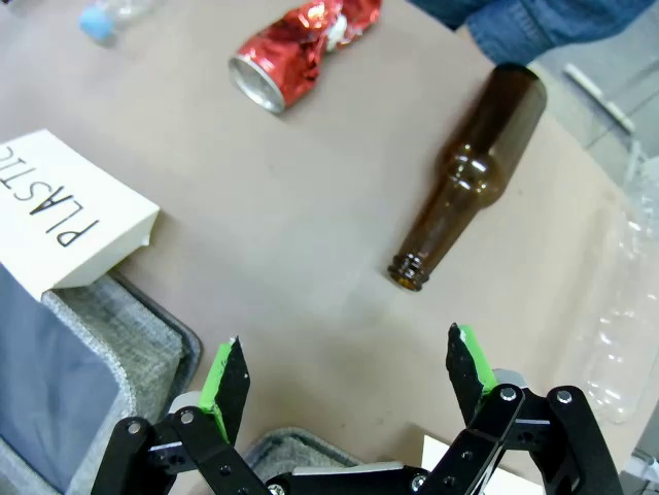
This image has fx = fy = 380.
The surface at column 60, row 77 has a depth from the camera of 28.2 cm.
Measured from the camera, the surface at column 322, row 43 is 25.7 cm away.
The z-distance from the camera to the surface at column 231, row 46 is 27.3 cm.
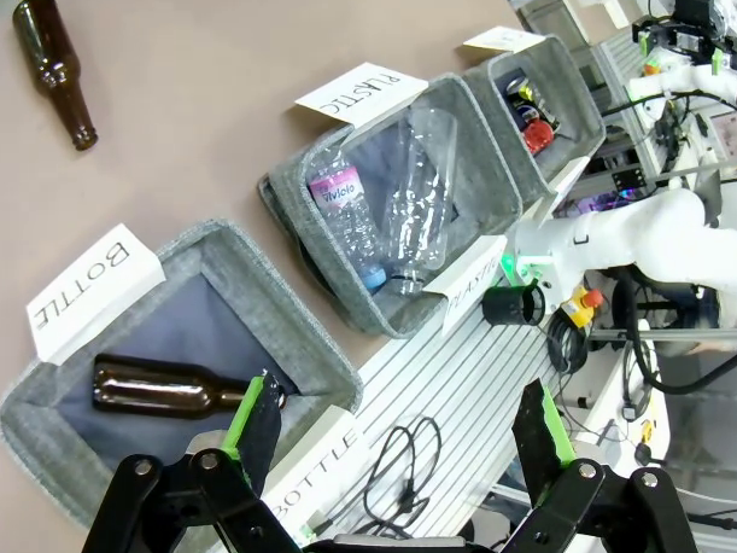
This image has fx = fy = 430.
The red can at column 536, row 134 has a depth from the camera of 72.7 cm.
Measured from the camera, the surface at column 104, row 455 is 37.0 cm away.
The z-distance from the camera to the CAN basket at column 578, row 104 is 77.0 cm.
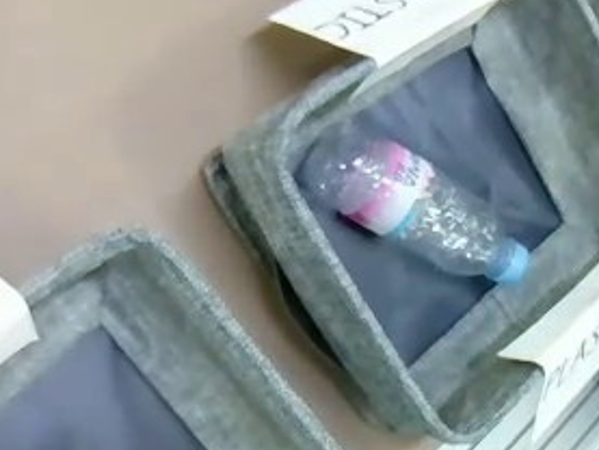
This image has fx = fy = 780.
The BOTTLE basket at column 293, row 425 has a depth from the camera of 39.5 cm.
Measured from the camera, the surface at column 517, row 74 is 60.8 cm away.
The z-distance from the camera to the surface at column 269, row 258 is 51.7 cm.
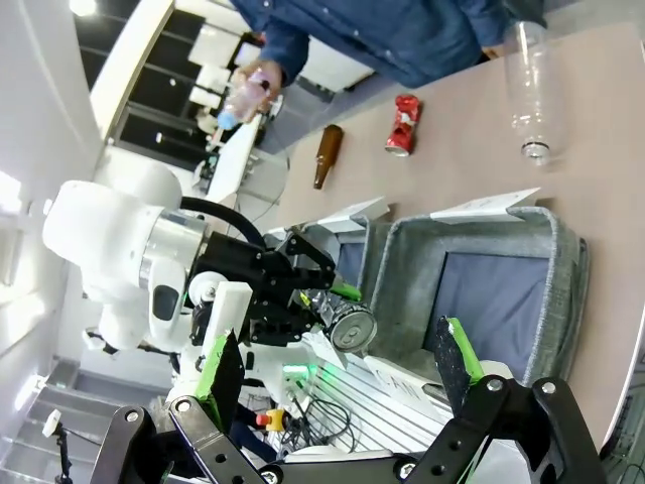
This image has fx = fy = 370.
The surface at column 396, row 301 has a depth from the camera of 55.2 cm.
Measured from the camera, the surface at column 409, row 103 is 66.5 cm away.
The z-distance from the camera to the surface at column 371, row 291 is 57.1 cm.
